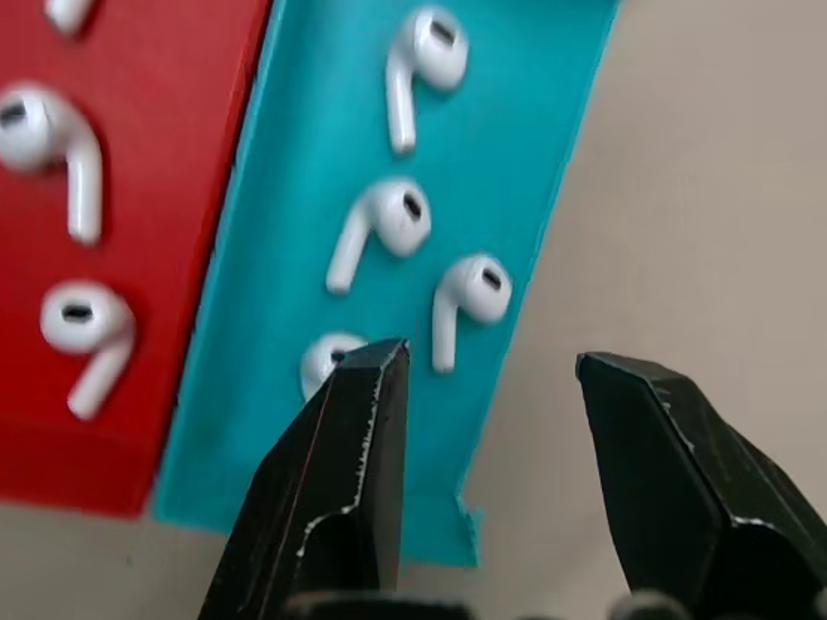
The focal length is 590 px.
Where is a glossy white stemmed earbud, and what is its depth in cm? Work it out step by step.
Location: (84, 318)
Opposite edges: (72, 281), (111, 391)
Size in pixels = √((111 - 72)² + (391 - 281)²) = 117 px
Physical size ≈ 2.6 cm
Depth = focal length × physical size / size in pixels = 590 × 2.6 / 117 = 13.1 cm
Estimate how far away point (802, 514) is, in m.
0.063
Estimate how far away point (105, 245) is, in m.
0.131
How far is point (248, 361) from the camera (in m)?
0.142
